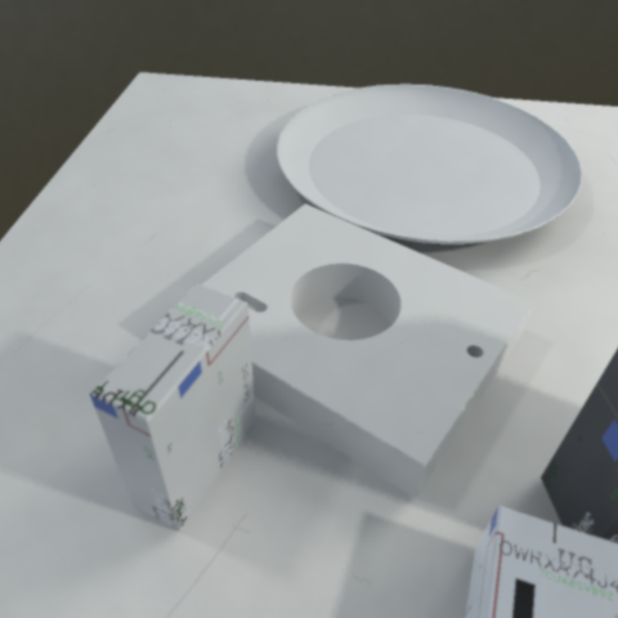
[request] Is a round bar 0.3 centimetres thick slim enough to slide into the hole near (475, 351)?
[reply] Yes
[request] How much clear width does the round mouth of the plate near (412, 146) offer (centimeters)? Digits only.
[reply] 18.9
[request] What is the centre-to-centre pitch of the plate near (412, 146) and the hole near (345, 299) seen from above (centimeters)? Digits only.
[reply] 15.8
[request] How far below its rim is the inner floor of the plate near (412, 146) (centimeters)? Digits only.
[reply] 1.4
